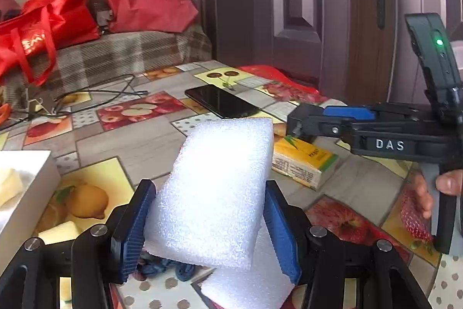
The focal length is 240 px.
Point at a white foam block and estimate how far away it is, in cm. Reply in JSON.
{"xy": [204, 216], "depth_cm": 9.3}
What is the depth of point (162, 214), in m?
0.10
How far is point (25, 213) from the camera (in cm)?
16.4
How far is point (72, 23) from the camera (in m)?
0.57
